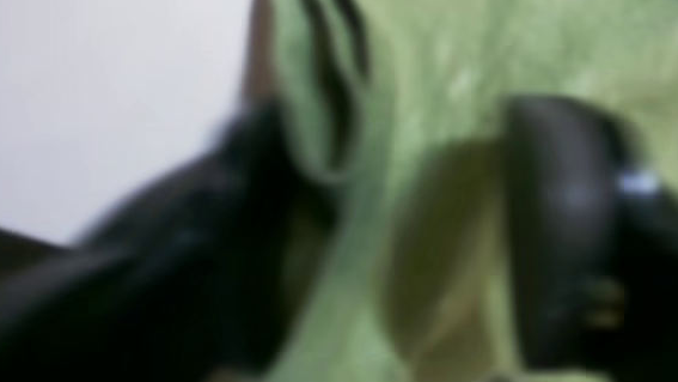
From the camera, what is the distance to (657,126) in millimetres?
138

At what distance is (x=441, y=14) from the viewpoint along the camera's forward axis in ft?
0.408

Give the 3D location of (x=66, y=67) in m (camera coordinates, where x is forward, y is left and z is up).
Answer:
(0.130, 0.052, 0.024)

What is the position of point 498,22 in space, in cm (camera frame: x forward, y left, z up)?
(12.6, -3.2, 3.4)

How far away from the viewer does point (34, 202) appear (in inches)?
5.33

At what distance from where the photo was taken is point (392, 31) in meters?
0.122

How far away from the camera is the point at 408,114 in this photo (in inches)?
4.84

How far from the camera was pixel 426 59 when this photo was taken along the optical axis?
12.4cm

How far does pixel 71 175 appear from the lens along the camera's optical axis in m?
0.135

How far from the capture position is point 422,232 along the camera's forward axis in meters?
0.124

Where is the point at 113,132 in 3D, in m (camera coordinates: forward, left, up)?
(0.134, 0.044, 0.012)

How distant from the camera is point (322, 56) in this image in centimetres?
11.9
